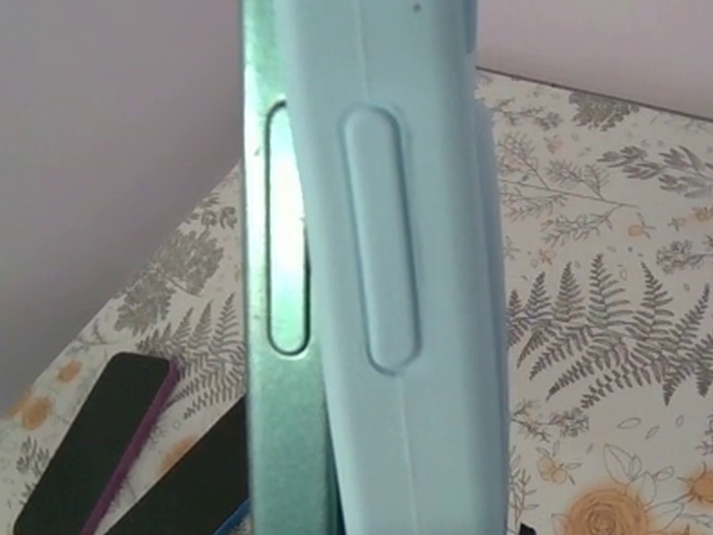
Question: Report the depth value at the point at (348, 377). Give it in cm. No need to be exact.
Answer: Looks like 5 centimeters.

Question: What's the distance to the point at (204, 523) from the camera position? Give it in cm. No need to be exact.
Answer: That's 48 centimeters.

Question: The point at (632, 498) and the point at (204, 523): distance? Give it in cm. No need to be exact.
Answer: Around 26 centimeters, point to point.

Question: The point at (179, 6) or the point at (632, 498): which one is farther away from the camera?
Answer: Probably the point at (179, 6).

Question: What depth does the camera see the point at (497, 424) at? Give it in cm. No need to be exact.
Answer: That's 5 centimeters.

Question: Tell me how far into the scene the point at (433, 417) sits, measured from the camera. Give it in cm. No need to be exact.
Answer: About 5 centimeters from the camera.

